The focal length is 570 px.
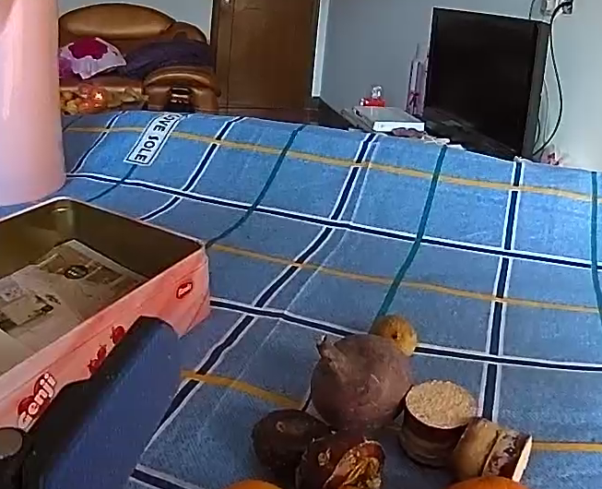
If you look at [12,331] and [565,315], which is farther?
[565,315]

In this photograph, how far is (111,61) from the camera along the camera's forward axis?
3.40 m

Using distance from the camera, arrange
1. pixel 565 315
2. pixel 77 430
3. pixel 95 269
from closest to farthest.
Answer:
1. pixel 77 430
2. pixel 565 315
3. pixel 95 269

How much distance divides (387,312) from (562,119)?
1570 mm

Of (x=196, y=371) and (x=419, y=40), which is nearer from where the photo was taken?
(x=196, y=371)

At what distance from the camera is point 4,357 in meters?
0.30

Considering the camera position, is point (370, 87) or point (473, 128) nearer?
point (473, 128)

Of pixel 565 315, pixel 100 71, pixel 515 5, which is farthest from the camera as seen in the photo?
pixel 100 71

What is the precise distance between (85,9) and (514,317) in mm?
4055

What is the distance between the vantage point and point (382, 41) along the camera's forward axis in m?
3.20

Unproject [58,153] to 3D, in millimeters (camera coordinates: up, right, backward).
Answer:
(86, -260, -558)

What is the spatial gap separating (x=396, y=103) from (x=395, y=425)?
2936mm

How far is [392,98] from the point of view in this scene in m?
3.09

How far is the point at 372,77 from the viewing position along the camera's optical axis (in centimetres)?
338.4

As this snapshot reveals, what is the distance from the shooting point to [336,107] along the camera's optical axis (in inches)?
164.02

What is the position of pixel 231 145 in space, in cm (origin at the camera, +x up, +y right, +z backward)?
(10.2, -7.4, -58.7)

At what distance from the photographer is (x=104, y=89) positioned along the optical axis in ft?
10.09

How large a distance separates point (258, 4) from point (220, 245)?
13.891 ft

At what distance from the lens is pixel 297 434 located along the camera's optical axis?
0.793 feet

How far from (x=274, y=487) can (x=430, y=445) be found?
8.2 centimetres

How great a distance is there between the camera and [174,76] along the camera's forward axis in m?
3.34

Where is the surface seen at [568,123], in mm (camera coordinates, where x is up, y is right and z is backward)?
(378, 850, -1638)

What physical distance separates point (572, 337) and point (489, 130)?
161.4cm
